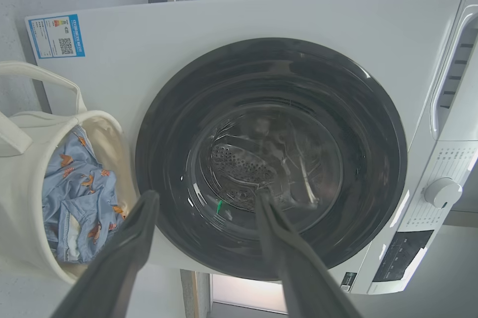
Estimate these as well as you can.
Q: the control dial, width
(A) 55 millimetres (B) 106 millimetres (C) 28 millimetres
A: (A)
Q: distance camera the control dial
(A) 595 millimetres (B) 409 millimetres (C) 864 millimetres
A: (B)
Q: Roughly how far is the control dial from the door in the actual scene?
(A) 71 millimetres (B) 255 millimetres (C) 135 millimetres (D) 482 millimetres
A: (D)
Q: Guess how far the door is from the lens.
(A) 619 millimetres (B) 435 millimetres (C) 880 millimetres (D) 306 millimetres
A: (B)
